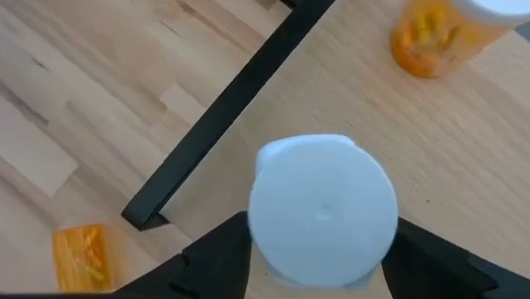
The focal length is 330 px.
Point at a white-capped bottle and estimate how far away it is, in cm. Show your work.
Location: (321, 219)
Endpoints: (322, 133), (322, 287)
Span in pixels = 287 - 133 = 154 px
Real span ≈ 3.9 cm
Depth = focal length * real span / span in pixels = 330 * 3.9 / 154 = 8.4 cm
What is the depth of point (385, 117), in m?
0.177
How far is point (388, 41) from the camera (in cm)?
18.3
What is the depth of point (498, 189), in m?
0.173
